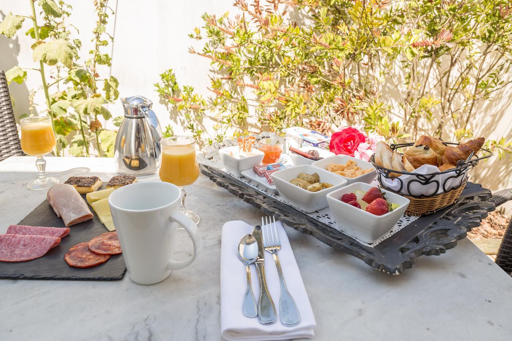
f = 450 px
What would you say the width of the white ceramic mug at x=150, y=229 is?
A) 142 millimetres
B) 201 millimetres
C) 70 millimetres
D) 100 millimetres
D)
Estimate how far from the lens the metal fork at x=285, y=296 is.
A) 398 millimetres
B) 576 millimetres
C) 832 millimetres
B)
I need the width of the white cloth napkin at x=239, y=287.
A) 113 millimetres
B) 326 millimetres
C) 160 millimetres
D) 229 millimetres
A)
